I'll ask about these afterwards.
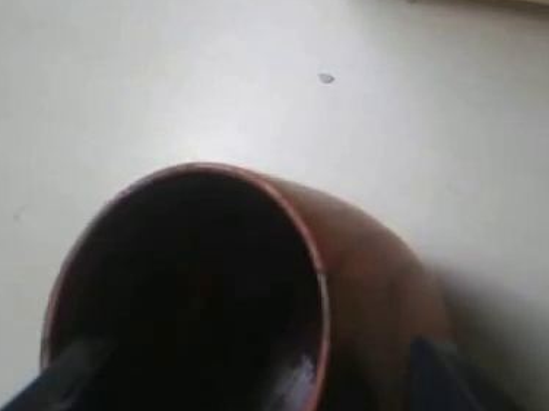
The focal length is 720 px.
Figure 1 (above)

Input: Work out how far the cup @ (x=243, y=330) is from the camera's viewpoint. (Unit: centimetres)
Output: 19.1 cm
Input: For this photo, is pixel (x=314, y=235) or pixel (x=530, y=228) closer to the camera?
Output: pixel (x=314, y=235)
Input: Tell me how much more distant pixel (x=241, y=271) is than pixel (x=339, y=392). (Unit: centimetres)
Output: 6.5 cm
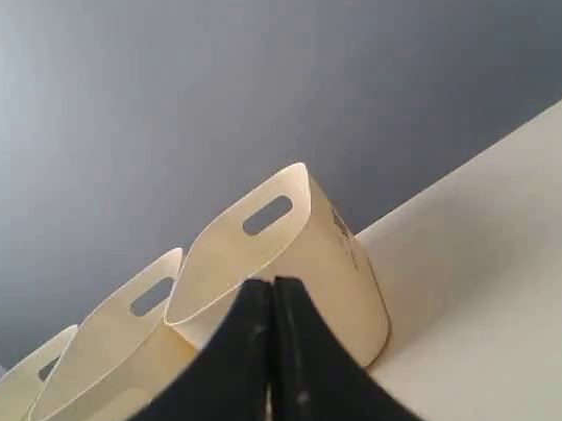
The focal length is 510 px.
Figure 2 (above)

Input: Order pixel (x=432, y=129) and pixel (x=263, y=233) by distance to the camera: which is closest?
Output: pixel (x=263, y=233)
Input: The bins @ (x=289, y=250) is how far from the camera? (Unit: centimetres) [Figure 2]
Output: 42.3 cm
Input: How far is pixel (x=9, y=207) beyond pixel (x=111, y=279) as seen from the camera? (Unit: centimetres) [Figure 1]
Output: 12.8 cm
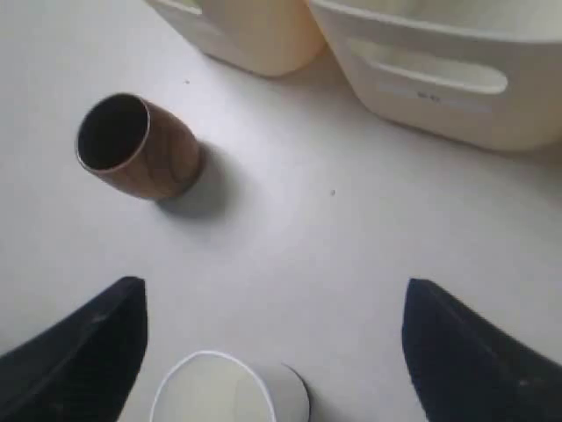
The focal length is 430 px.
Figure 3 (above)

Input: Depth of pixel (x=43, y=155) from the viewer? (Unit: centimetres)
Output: 45.0 cm
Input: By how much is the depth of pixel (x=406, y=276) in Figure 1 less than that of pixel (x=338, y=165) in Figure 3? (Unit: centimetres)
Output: 17.7 cm
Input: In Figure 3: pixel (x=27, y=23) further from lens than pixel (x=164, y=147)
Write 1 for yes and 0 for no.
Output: 1
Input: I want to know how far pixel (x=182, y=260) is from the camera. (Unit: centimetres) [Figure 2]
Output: 61.9 cm
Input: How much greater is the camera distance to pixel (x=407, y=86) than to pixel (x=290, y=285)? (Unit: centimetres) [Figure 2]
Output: 80.5 cm
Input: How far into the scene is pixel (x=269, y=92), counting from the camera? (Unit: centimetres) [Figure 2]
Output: 93.1 cm
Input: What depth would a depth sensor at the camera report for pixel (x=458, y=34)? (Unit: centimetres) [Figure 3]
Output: 17.1 cm
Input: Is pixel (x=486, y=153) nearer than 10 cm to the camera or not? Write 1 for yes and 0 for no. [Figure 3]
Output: 0
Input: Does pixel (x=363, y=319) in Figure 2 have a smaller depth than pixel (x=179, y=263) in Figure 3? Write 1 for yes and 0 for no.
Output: 0
